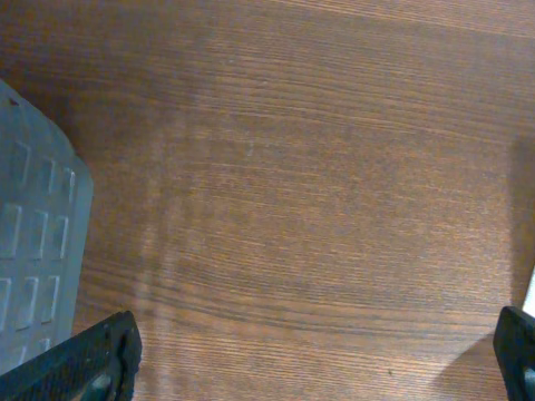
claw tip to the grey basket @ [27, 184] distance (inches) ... 7.8
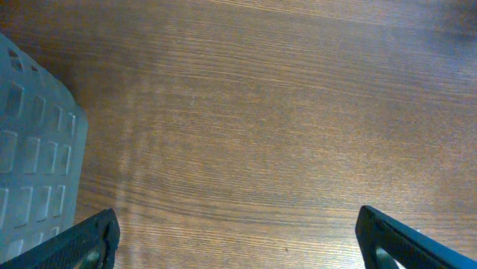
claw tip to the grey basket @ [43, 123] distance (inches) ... 7.8
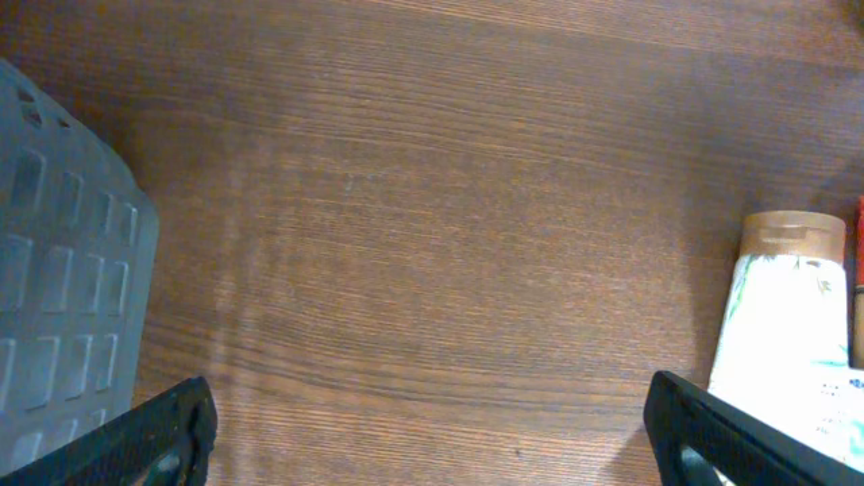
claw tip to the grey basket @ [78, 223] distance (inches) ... 7.8
